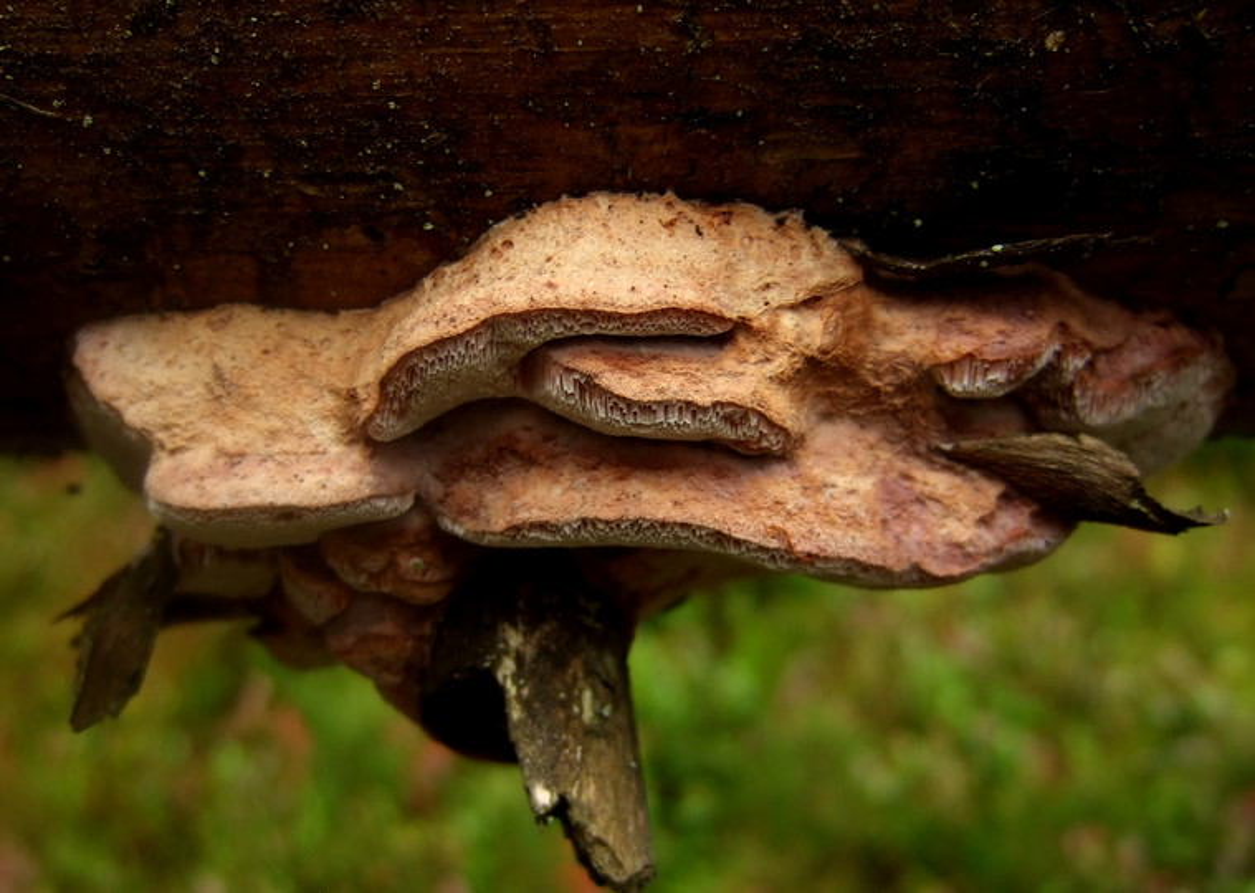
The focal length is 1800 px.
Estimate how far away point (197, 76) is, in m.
0.169
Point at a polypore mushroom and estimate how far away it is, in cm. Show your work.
Location: (634, 444)
Opposite edges: (138, 485), (1221, 394)
Size in the image = √((1221 - 138)² + (485 - 394)²) = 1087 px
Actual size ≈ 10.8 cm
Depth = focal length × actual size / size in the image = 1800 × 10.8 / 1087 = 17.9 cm
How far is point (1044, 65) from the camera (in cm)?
16.4
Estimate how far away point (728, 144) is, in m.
0.172
